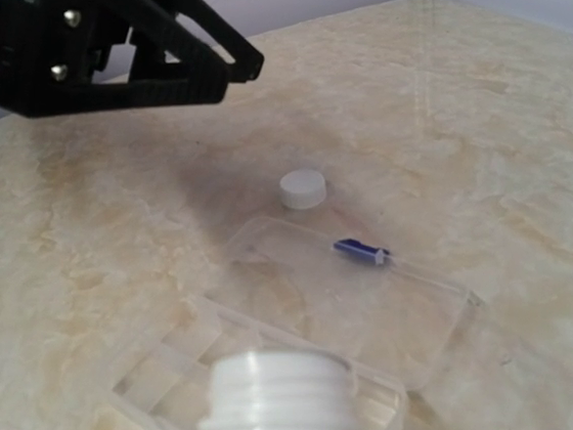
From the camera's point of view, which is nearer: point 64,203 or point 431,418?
point 431,418
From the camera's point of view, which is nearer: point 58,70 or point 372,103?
point 58,70
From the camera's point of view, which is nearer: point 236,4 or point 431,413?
point 431,413
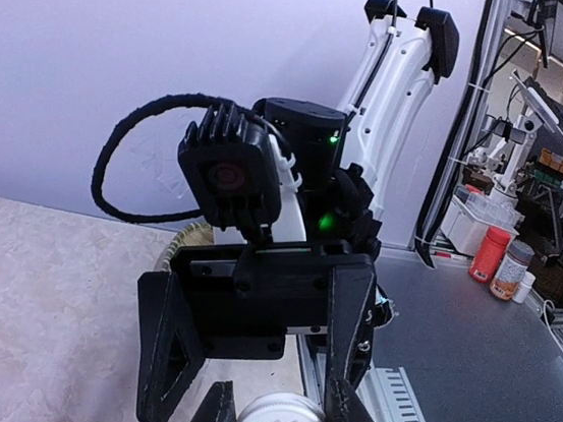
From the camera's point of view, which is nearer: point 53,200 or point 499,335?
point 499,335
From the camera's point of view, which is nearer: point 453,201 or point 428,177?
point 428,177
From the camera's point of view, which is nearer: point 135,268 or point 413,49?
point 413,49
